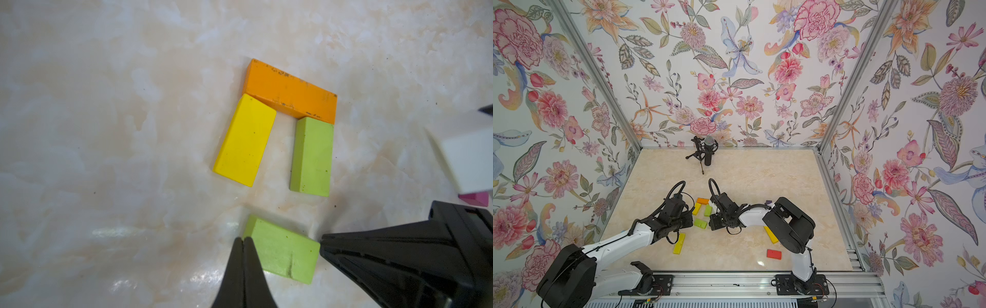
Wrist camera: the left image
**Question:** how much to nudge the hand left or right for the orange block at (290, 90)
**Answer:** 1.5 inches to the right

**Question:** Operator check: the loose lime block at (282, 250) left or right of TCP?
**Answer:** Right

**Question:** How much more forward travel do the fingers need to be level with the orange block at (290, 90)?
**Answer:** Around 3.4 inches

**Question:** From the fingertips, how far forward (along the gripper axis) is the loose lime block at (282, 250)?
**Answer:** Around 0.8 inches

**Question:** 1 inch forward along the gripper axis — would that still leave it short of the yellow block at (245, 141)? Answer yes or no.
**Answer:** Yes

**Question:** Gripper aimed at the yellow block at (245, 141), within 0.9 inches? Answer yes or no.
**Answer:** No

